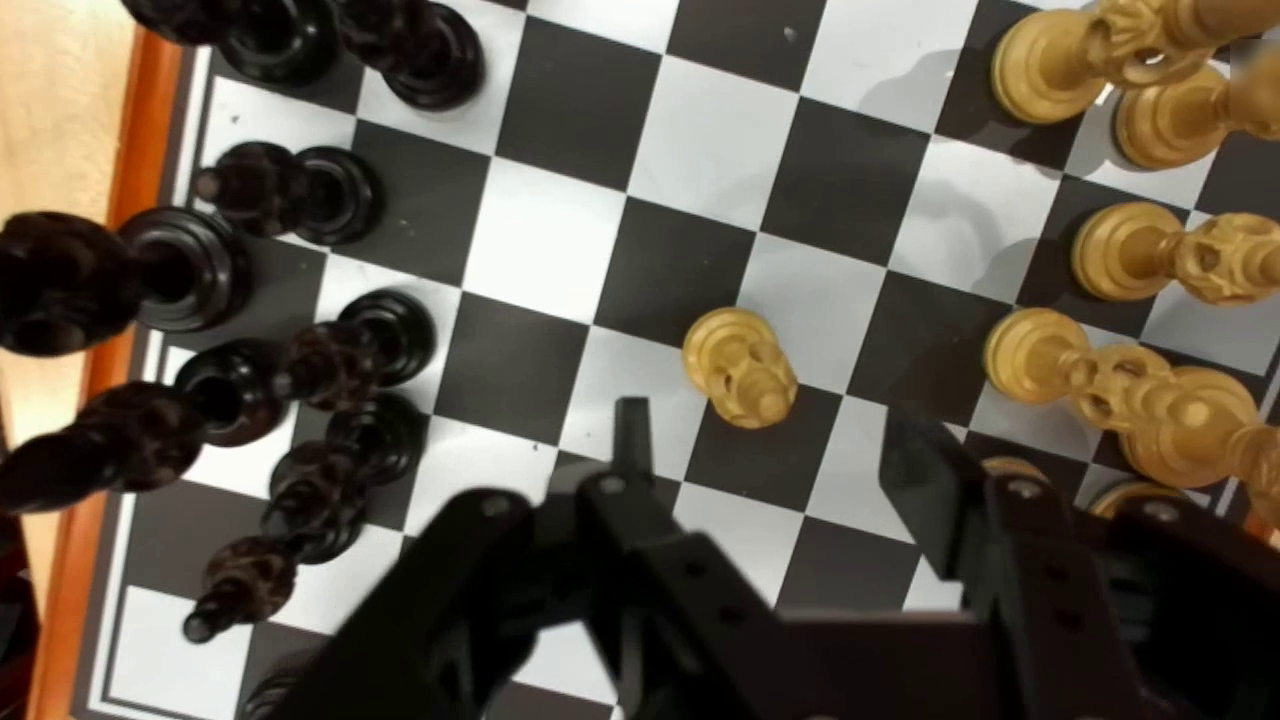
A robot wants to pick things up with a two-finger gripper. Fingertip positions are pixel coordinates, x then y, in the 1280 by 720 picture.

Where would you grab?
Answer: [[664, 408], [809, 310]]

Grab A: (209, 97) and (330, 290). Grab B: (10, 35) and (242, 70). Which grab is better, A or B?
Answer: A

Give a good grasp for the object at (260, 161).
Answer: [[281, 296], [285, 84]]

